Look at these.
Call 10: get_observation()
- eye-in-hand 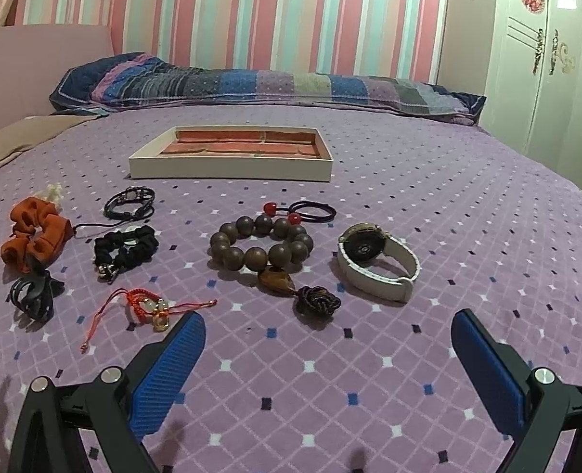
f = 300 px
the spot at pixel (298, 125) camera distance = 807 millimetres
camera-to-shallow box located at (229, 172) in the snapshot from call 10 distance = 438 millimetres
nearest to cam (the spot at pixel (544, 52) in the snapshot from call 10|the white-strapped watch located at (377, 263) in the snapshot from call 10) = The white-strapped watch located at (377, 263) in the snapshot from call 10
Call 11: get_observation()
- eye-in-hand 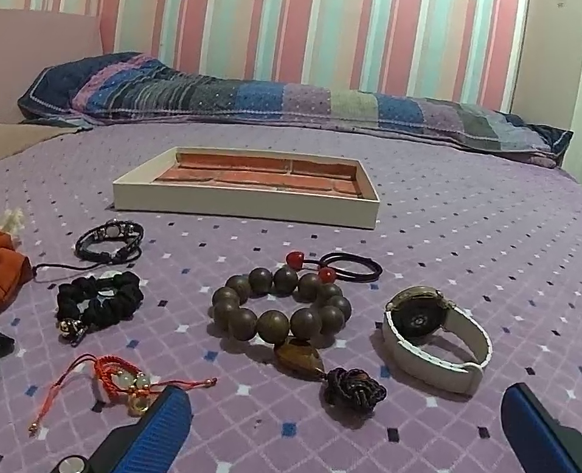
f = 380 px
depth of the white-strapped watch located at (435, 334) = 251 millimetres
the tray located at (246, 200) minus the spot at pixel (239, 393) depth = 243 millimetres
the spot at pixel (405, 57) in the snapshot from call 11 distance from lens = 1698 millimetres
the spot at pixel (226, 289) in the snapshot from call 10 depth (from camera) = 234 millimetres
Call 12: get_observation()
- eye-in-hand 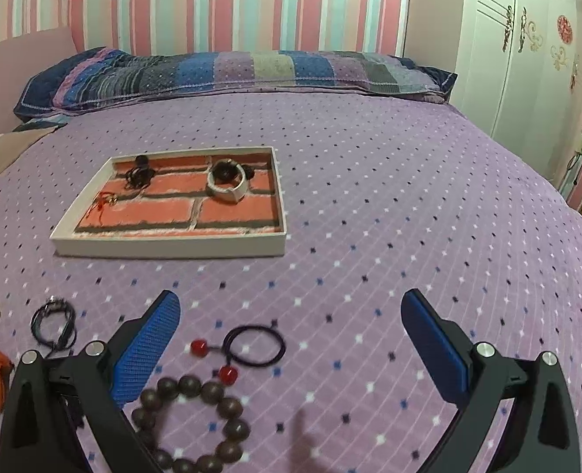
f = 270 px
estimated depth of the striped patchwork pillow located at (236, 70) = 908 millimetres
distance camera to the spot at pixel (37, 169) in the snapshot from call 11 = 646 millimetres
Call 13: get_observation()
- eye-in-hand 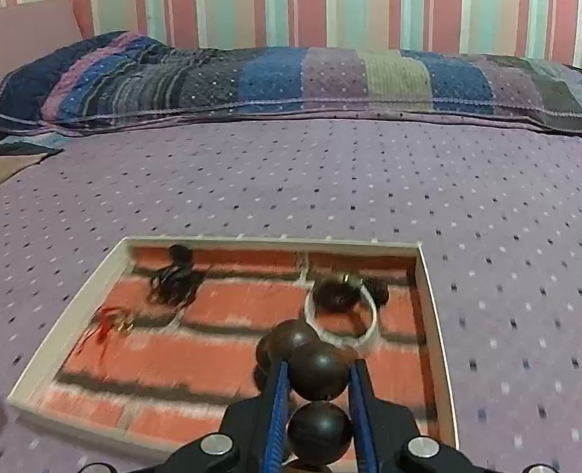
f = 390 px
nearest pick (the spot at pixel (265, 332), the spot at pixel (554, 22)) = The spot at pixel (265, 332)
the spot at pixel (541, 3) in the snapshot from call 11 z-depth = 1336 millimetres
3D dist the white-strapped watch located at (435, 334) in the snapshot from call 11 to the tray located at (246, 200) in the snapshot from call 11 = 264 millimetres
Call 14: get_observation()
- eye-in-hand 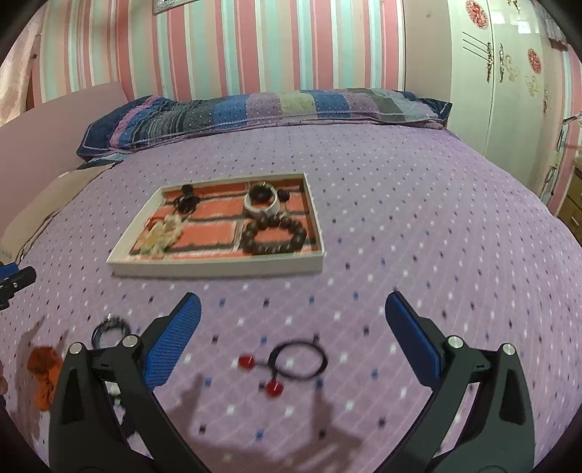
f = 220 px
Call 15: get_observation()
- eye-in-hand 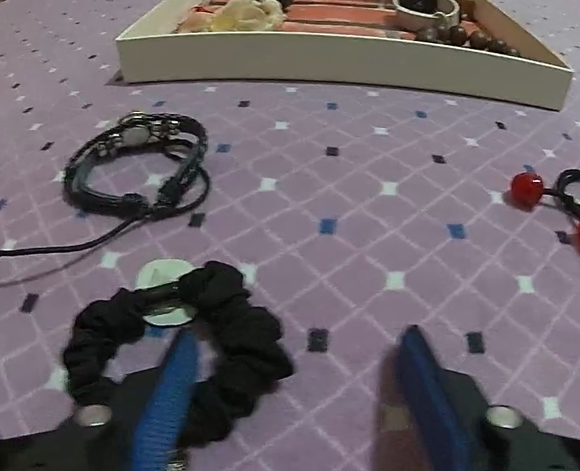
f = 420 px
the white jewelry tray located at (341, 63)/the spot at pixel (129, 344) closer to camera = The spot at pixel (129, 344)
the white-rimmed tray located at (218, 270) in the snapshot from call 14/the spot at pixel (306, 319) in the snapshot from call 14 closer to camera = The spot at pixel (306, 319) in the snapshot from call 14
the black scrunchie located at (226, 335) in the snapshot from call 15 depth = 113 millimetres
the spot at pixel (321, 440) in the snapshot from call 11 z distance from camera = 165 millimetres
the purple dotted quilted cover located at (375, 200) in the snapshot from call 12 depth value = 420 millimetres
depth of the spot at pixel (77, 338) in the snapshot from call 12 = 203 millimetres
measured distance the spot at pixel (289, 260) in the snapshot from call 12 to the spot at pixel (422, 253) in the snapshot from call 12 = 180 millimetres
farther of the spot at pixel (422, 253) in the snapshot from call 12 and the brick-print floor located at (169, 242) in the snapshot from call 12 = The spot at pixel (422, 253) in the snapshot from call 12
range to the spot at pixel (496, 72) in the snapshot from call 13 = 931 millimetres
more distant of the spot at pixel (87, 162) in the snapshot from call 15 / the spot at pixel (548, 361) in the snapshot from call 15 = The spot at pixel (87, 162) in the snapshot from call 15
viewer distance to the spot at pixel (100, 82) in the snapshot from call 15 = 277 millimetres
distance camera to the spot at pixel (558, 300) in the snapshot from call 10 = 211 millimetres
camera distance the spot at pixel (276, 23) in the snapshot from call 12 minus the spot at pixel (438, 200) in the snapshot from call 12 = 815 millimetres
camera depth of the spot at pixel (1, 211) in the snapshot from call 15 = 169 millimetres
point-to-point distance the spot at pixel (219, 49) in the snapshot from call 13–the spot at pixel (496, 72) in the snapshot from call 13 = 1096 millimetres
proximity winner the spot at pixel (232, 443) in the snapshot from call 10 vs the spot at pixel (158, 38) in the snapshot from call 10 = The spot at pixel (232, 443) in the snapshot from call 10
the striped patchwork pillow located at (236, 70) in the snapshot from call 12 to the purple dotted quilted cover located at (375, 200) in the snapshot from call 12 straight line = 850 millimetres
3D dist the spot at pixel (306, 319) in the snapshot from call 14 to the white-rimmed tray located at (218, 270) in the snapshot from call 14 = 125 millimetres
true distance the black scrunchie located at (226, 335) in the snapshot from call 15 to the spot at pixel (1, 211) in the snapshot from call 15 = 141 millimetres
